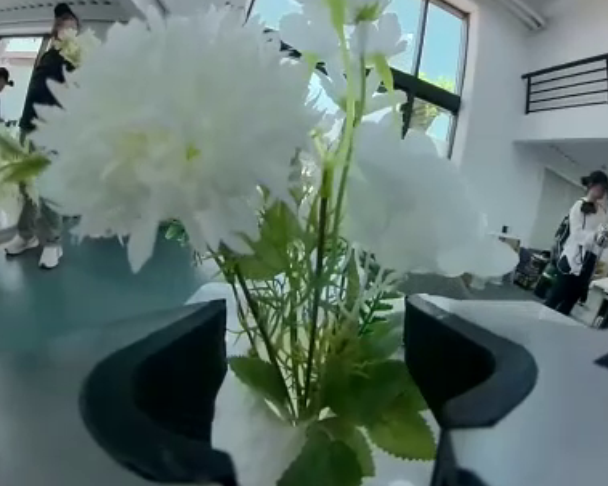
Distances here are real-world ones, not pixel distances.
Q: Distance of pixel [175, 297] relative to pixel [433, 40]?
A: roughly 4.86m
Q: How far away from the viewer does pixel [413, 117] sit?
A: roughly 3.11m
Q: What's the distance to pixel [432, 42] from the camera position?
A: roughly 2.75m
Q: how far away is pixel [413, 117] from pixel [525, 185]
A: roughly 2.75m
Q: From the camera, how far is pixel [408, 0]?
A: roughly 2.47m
Q: Depth ordering question: pixel [175, 297] in front of pixel [433, 40] relative to the camera?
A: yes
Q: For this image, determine the depth of pixel [482, 133].
A: roughly 3.08m
